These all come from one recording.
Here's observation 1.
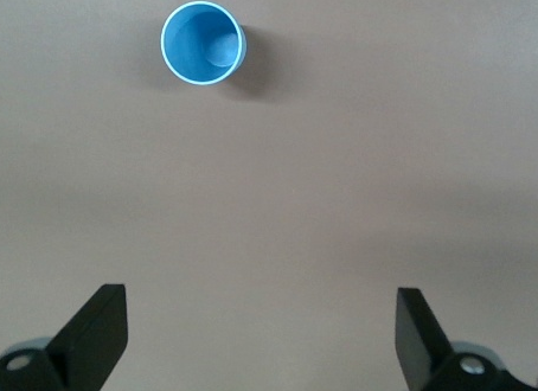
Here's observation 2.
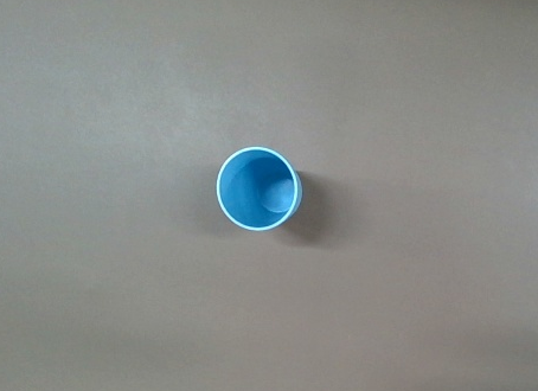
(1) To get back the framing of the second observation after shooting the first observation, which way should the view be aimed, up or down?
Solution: up
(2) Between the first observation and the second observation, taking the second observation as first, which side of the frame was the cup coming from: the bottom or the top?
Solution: the bottom
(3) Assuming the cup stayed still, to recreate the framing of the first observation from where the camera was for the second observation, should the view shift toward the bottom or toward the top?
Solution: toward the bottom
